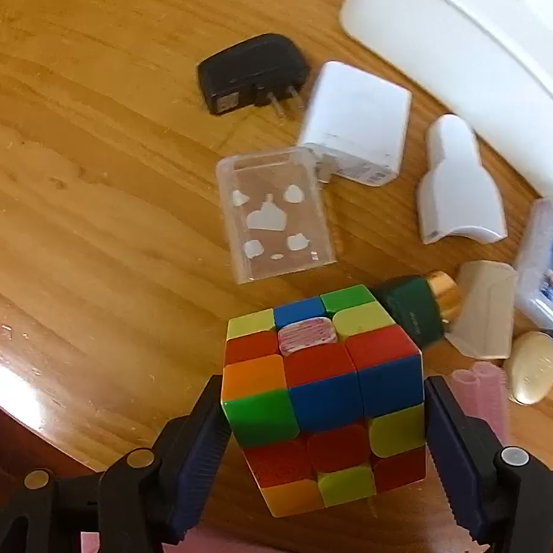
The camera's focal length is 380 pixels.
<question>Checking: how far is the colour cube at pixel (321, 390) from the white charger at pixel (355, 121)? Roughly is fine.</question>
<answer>144mm.</answer>
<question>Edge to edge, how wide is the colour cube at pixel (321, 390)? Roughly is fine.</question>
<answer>53mm.</answer>
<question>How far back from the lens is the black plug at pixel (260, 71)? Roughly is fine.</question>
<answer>174mm.</answer>
